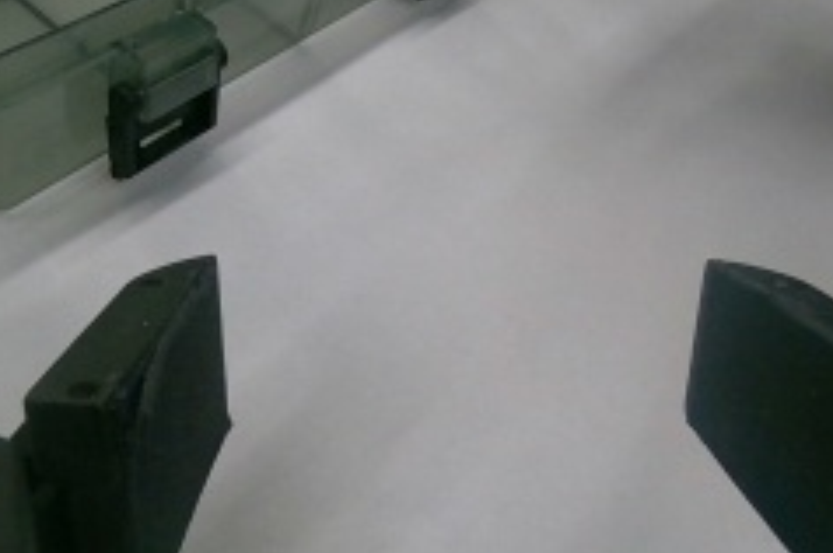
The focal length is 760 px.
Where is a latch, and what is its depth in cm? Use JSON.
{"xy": [162, 99], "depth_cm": 15.1}
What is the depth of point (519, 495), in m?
0.16
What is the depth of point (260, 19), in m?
0.18
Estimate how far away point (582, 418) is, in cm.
17.1
